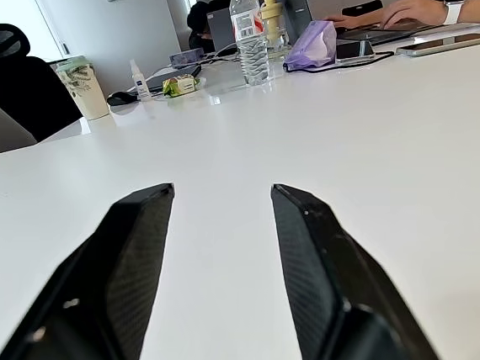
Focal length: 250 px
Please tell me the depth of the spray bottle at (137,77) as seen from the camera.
735 mm
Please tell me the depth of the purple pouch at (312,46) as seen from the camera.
587 mm
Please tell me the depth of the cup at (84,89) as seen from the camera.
641 mm
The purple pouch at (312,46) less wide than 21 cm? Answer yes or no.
yes
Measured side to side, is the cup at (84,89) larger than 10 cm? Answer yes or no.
no
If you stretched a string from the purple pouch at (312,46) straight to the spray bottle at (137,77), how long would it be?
478 mm
